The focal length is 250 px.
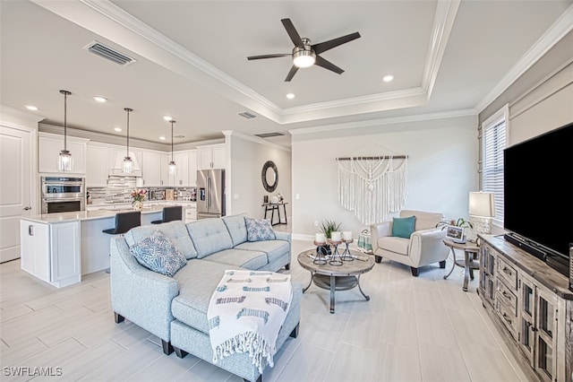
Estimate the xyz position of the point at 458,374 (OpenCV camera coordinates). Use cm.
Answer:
(123, 131, 175)

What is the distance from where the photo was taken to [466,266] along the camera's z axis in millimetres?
3188

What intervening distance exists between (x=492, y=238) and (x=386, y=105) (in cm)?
285

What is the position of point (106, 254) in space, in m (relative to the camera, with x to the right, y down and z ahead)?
(-2.90, 1.01, 3.94)

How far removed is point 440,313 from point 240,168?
16.6ft

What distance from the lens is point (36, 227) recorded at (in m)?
3.35

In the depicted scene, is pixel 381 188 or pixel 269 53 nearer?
pixel 269 53

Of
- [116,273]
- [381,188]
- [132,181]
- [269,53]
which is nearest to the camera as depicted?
[116,273]

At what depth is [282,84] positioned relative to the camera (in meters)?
4.00

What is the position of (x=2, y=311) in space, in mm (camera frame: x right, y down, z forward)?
(-3019, 1279, 2607)

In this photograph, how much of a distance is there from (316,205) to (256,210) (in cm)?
202

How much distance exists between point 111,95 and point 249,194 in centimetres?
378

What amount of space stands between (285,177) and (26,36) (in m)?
6.96

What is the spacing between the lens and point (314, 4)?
228cm

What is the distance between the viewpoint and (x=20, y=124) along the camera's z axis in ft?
14.9

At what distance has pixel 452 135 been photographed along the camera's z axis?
4660mm

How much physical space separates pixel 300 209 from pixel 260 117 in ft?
7.88

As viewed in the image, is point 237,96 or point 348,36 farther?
point 237,96

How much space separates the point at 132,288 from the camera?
84.1 inches

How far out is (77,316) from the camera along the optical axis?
8.33 feet

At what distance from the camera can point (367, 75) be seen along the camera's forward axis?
3.70 m

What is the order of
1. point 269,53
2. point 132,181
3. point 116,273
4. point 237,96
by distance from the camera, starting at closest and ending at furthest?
point 116,273 < point 269,53 < point 237,96 < point 132,181
